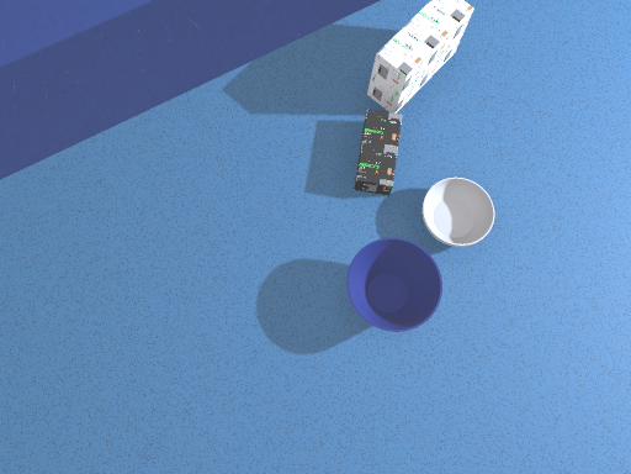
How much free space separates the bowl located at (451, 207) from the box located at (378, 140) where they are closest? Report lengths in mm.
44

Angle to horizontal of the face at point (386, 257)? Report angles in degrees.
60

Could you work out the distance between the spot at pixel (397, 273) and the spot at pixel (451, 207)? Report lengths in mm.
121

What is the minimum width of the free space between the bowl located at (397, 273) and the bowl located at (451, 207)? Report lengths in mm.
40

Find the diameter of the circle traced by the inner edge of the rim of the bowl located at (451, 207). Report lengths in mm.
91

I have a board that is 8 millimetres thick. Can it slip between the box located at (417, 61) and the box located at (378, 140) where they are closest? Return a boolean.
true

